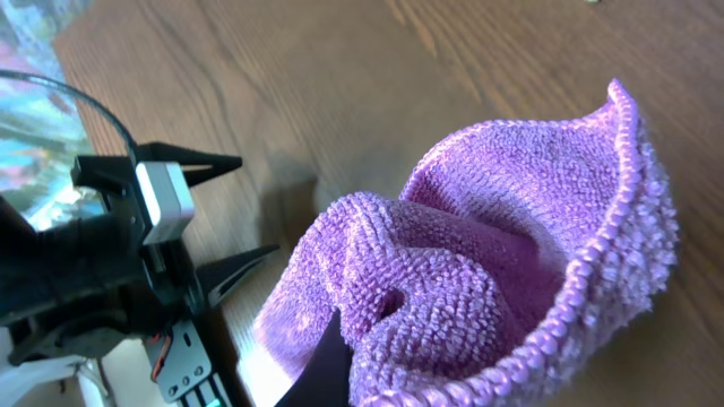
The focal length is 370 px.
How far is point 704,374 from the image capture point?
278 mm

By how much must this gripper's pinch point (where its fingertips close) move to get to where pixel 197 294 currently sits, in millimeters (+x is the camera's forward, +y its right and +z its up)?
(198, -129, -39)

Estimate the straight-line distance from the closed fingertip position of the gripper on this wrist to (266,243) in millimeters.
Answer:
351

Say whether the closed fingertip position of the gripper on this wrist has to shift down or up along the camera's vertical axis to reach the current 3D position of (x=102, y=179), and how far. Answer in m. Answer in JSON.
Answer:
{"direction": "up", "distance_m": 0.051}

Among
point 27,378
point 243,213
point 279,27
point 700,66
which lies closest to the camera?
point 27,378

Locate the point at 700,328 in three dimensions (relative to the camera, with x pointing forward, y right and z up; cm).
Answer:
(28.4, 26.7, -9.9)

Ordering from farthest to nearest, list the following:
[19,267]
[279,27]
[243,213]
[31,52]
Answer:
[31,52] → [279,27] → [243,213] → [19,267]

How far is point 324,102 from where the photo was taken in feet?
1.449

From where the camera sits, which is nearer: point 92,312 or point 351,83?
point 92,312

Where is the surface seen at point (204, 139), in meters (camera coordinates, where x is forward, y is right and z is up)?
(0.493, -0.208, 0.084)

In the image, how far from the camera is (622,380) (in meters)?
0.293

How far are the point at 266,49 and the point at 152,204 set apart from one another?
33.0 cm

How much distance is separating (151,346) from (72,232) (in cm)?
19.5

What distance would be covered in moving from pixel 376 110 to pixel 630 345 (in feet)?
1.058

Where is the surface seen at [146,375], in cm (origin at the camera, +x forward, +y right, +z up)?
(40.2, -23.4, -19.2)

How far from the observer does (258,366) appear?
399 mm

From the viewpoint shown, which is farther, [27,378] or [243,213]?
[243,213]

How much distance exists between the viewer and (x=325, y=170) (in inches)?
16.64

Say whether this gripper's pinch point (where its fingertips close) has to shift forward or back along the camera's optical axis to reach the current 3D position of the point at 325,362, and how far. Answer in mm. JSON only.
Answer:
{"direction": "back", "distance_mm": 26}

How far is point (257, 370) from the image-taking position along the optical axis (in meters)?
0.399

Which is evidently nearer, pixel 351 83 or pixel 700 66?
pixel 700 66

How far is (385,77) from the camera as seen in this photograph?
421 millimetres

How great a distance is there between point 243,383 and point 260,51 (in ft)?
1.353

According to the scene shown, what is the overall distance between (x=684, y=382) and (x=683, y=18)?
1.029 feet

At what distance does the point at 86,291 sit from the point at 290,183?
224mm

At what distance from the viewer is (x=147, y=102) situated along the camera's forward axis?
1.783ft

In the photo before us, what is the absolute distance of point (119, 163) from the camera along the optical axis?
0.873 ft
